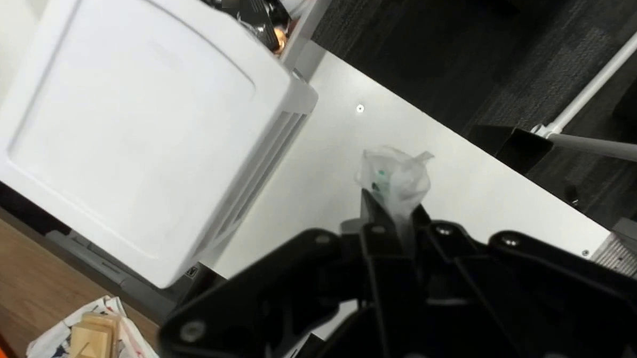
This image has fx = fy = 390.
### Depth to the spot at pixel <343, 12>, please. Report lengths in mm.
approx. 1175 millimeters

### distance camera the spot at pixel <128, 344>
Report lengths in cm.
approx. 52 centimeters

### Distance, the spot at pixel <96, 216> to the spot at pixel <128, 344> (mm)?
approx. 285 millimeters

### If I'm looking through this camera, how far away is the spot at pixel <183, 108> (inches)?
approx. 11 inches

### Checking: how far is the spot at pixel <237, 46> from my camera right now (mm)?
approx. 273 millimeters

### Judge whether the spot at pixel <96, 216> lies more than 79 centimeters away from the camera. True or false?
false

